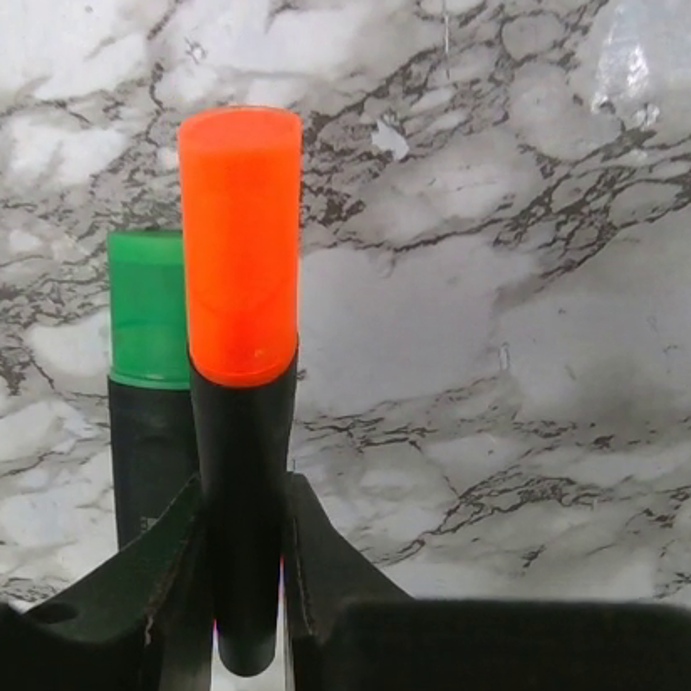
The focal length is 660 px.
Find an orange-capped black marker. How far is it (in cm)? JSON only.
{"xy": [240, 168], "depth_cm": 7.8}
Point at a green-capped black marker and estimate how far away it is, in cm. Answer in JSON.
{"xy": [151, 421], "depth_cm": 15.3}
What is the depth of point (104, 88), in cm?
14.6
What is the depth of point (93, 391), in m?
0.169
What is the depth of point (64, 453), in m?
0.176
